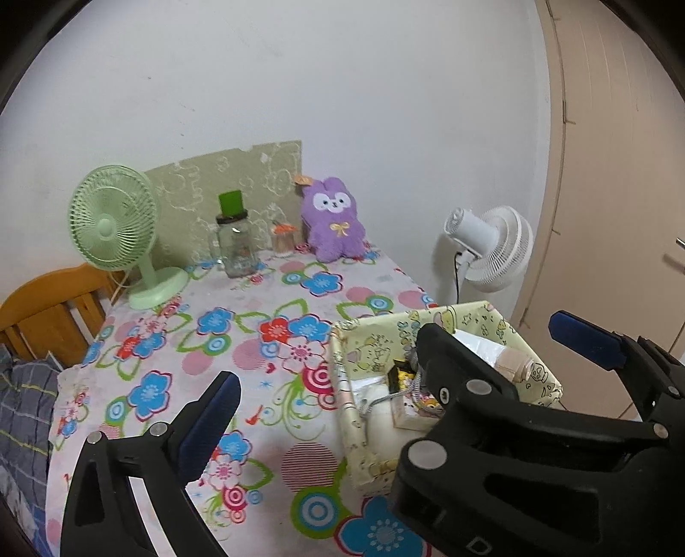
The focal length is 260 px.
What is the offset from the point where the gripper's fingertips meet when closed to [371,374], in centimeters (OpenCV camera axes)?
(3.2, 5.4, 17.4)

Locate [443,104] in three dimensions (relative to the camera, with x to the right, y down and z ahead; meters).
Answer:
(0.305, -0.607, 0.613)

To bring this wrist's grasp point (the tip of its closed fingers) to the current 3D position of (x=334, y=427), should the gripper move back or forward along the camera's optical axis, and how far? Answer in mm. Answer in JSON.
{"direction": "forward", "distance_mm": 140}

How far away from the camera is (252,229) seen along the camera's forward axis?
0.660 m

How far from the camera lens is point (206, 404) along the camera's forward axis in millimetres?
85

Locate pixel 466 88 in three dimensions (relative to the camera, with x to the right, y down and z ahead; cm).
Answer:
(40.2, -69.9, 59.1)

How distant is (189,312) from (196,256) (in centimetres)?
25.3

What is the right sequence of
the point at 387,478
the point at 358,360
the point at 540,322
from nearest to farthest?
1. the point at 387,478
2. the point at 358,360
3. the point at 540,322

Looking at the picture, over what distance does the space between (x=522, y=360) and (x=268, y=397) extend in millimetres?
292

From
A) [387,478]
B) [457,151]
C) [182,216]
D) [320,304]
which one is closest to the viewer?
[387,478]

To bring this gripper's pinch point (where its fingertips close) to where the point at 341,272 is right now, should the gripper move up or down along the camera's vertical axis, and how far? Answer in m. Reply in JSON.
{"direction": "up", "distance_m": 0.094}

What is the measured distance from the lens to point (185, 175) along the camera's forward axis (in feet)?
1.700

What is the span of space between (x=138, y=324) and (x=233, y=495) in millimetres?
414

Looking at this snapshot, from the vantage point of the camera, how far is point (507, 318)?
1.262 metres

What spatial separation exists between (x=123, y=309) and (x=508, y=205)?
1.361 metres

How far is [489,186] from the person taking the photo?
32.42 inches

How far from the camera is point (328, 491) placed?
207 millimetres

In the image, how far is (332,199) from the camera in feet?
1.980

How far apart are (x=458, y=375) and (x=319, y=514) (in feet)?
0.713

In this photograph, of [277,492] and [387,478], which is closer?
[387,478]

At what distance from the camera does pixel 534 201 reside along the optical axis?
921 mm

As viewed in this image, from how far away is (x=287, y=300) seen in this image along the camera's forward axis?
481mm

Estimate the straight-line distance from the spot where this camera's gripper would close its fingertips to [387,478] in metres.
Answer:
0.085

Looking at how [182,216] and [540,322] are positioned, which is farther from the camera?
[540,322]

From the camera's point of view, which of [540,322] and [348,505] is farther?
[540,322]

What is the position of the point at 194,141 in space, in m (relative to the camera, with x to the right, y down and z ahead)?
(-0.371, -0.388, 0.482)

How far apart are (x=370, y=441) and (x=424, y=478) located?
0.206m
